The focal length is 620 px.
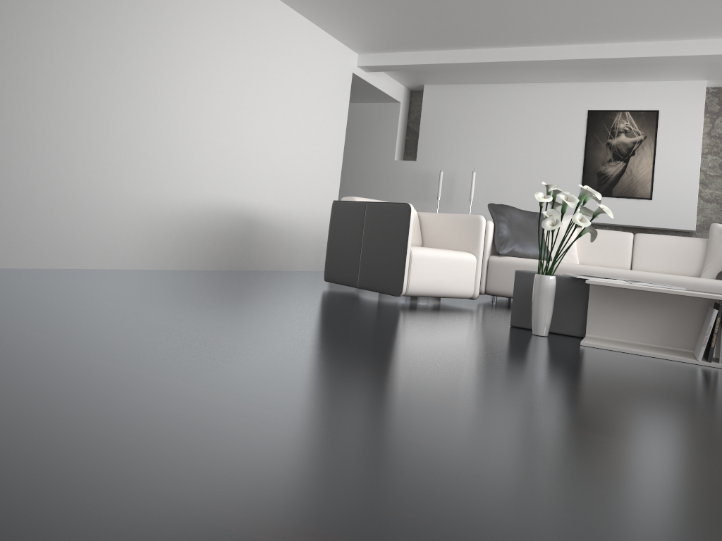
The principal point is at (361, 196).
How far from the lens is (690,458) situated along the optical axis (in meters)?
1.34

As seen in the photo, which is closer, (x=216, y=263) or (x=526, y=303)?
(x=526, y=303)

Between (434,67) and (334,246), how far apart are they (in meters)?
3.04

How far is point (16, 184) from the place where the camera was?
3.58 metres

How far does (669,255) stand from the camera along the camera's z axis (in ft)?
16.5

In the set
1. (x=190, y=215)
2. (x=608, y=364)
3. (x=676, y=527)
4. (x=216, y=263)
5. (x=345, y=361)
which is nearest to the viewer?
(x=676, y=527)

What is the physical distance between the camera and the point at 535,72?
7079 millimetres

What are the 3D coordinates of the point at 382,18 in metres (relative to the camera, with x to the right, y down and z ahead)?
(0.21, -1.69, 5.92)

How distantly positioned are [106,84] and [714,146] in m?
6.21

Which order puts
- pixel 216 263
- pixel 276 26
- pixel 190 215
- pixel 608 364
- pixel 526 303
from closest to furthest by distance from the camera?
1. pixel 608 364
2. pixel 526 303
3. pixel 190 215
4. pixel 216 263
5. pixel 276 26

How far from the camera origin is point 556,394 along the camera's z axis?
72.0 inches

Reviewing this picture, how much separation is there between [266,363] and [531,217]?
12.9ft

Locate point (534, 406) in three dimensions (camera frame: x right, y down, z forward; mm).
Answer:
(462, 561, 1657)

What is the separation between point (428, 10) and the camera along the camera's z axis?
5.60 m

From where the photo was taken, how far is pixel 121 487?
891mm

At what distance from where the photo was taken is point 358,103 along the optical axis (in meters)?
8.60

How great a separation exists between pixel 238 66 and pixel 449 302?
8.63ft

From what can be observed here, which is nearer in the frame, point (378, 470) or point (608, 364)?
point (378, 470)

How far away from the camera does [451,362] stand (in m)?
2.16

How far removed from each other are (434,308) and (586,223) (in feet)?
4.34

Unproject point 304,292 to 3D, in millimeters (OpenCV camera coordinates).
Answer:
(-370, 638, 4098)

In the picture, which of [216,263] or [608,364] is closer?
[608,364]

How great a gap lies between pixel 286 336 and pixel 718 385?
161 cm
